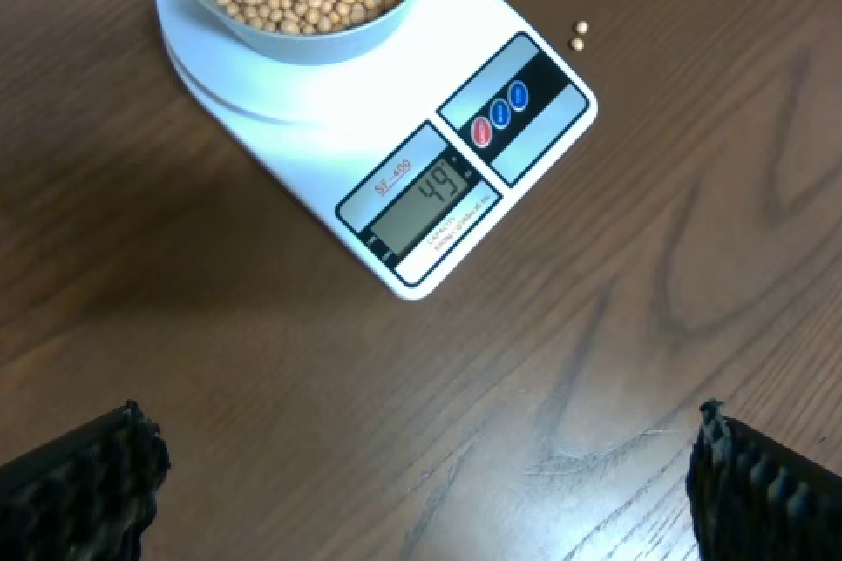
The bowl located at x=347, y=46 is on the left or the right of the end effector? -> Left!
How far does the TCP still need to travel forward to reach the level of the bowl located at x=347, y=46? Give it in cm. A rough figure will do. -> That'd be 18 cm.
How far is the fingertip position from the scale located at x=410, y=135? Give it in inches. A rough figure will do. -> The scale located at x=410, y=135 is 8 in away.
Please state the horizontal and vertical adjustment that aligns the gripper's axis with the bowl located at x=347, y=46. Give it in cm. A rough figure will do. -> The gripper should go 3 cm left and 4 cm up.
